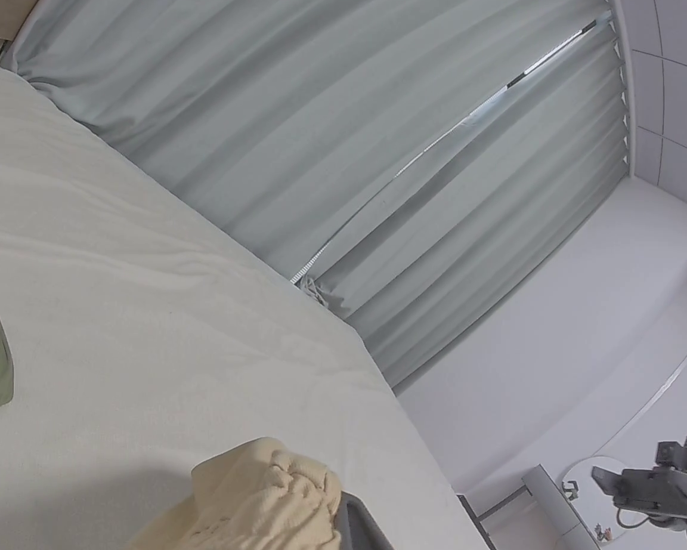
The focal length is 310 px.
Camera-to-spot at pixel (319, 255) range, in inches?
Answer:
57 inches
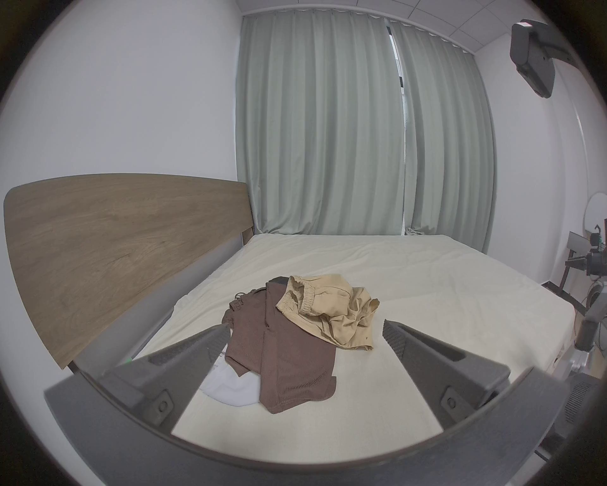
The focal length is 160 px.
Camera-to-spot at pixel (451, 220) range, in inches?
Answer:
55 inches
